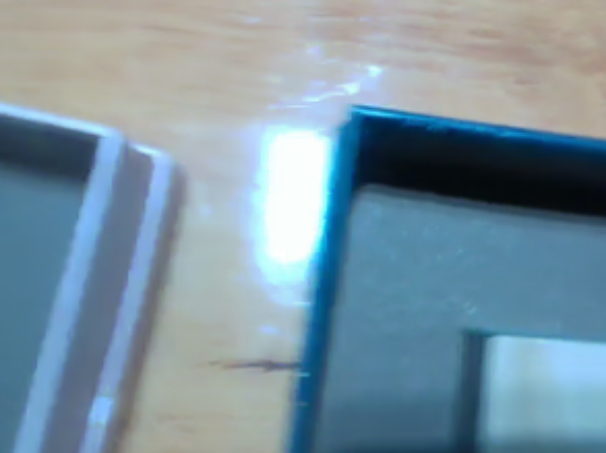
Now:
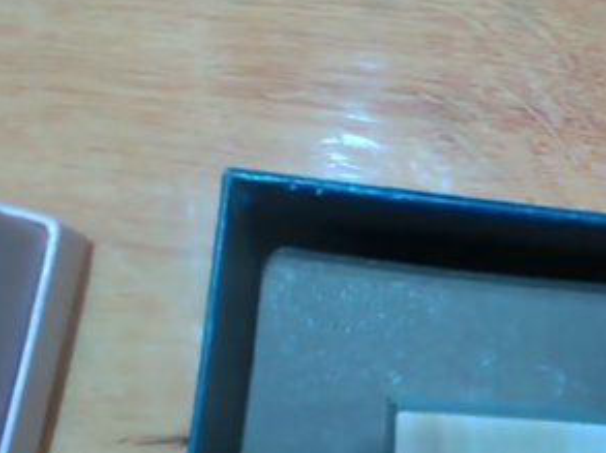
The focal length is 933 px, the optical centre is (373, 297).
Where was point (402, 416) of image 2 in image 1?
[497, 342]
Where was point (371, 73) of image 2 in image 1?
[451, 16]
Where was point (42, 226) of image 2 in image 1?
[148, 158]
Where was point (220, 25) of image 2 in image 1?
out of view
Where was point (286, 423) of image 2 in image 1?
[368, 349]
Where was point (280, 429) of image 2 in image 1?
[362, 355]
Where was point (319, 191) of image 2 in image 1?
[431, 127]
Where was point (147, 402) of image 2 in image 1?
[236, 327]
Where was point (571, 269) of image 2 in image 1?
out of view
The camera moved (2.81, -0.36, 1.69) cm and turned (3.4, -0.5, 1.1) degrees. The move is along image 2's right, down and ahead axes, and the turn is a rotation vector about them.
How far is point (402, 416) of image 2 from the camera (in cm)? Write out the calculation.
Same point in image 1: (497, 342)
Lens distortion: small
Corrected for the turn = (497, 342) rotated by (-3.4, 0.5, -1.1) degrees = (507, 395)
Parallax in x = 507 − 402 = 105 px
Pixels from centre = 507 − 373 = 134 px
Depth = (focal length × move right − pixels from centre × move ahead) ÷ parallax = (933 × 2.81 − 134 × 1.69) ÷ 105 = (2621.73 − 226.46) ÷ 105 = 2395.27 ÷ 105 = 22.8 cm
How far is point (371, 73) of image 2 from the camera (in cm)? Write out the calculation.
Same point in image 1: (451, 16)
Lens distortion: small
Corrected for the turn = (451, 16) rotated by (-3.4, 0.5, -1.1) degrees = (453, 74)
Parallax in x = 453 − 371 = 82 px
Pixels from centre = 453 − 373 = 80 px
Depth = (focal length × move right − pixels from centre × move ahead) ÷ parallax = (933 × 2.81 − 80 × 1.69) ÷ 82 = (2621.73 − 135.2) ÷ 82 = 2486.53 ÷ 82 = 30.3 cm
